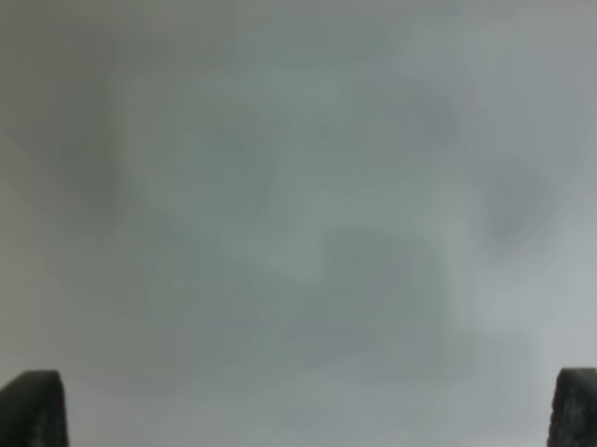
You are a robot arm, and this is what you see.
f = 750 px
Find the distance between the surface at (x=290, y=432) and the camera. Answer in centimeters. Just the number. 16.7
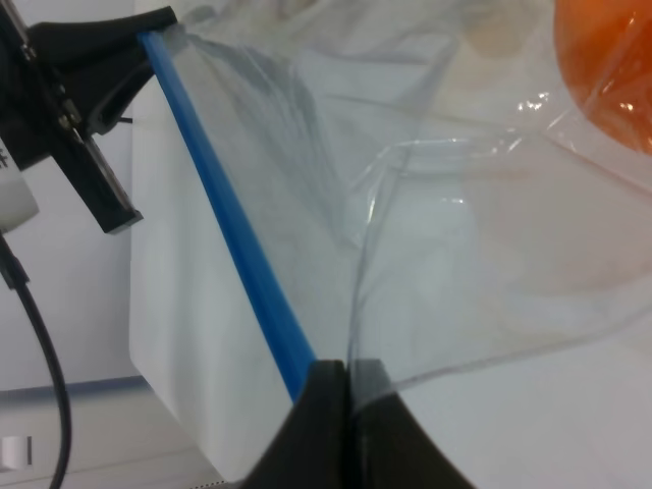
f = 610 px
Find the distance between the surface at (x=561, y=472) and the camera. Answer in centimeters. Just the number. 26.3
